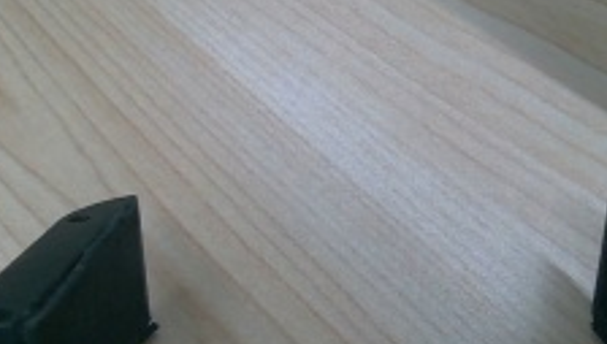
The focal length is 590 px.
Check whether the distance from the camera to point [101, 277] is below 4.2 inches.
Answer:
Yes
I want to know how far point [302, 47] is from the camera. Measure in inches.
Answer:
5.2 inches
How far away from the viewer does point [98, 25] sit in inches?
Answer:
5.4 inches
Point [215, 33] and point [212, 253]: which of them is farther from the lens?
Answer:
Point [215, 33]
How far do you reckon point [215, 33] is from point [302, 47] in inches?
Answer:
0.8 inches
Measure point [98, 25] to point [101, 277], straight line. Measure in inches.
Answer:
3.2 inches
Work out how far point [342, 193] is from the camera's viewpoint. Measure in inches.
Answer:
4.4 inches
